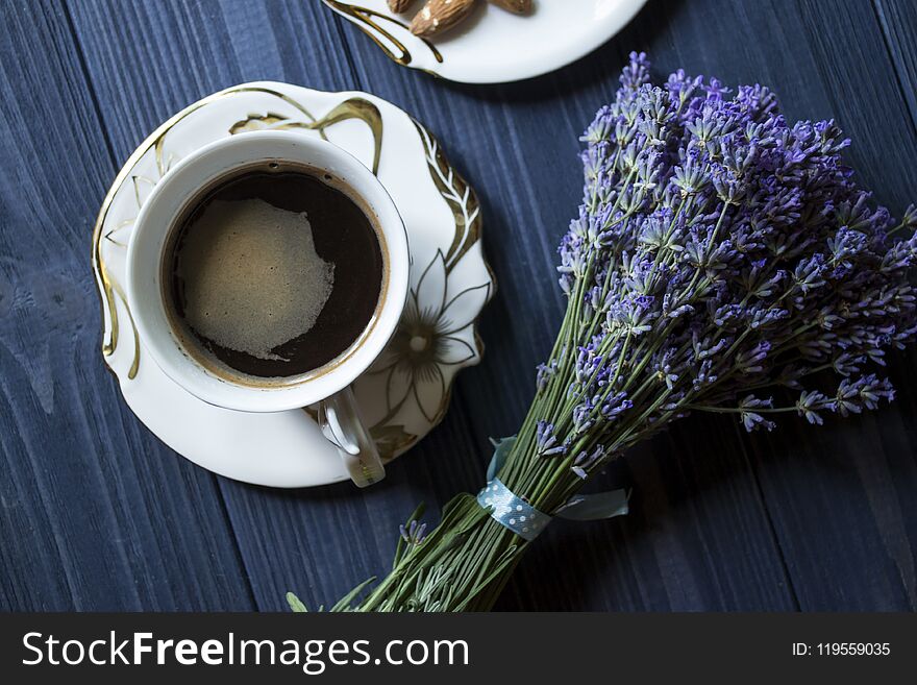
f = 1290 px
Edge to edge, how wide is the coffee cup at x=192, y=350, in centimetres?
8.9 cm.

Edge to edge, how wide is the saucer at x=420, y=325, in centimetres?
13.7 cm.

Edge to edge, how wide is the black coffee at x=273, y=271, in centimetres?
6.9 cm.

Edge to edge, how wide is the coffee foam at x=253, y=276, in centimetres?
4.6 cm.

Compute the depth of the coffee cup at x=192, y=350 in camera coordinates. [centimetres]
42.1 cm.

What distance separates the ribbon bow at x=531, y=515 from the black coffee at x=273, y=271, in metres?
0.117 m.

